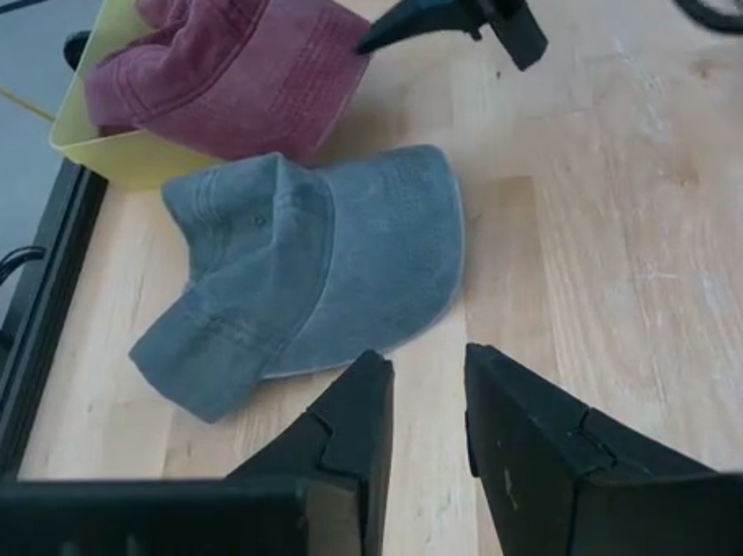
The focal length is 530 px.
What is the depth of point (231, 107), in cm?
32.6
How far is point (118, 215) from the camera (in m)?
0.437
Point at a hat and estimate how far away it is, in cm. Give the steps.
Position in the image: (328, 246)
Endpoints: (165, 311), (458, 191)
Size in the image = √((458 - 165)² + (311 - 191)²) = 317 px
Actual size ≈ 17.8 cm
Distance from the camera = focal length × actual size / size in the image = 530 × 17.8 / 317 = 29.8 cm
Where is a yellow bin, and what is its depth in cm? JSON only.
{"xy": [135, 157], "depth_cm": 39.5}
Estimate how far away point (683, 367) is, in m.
0.264
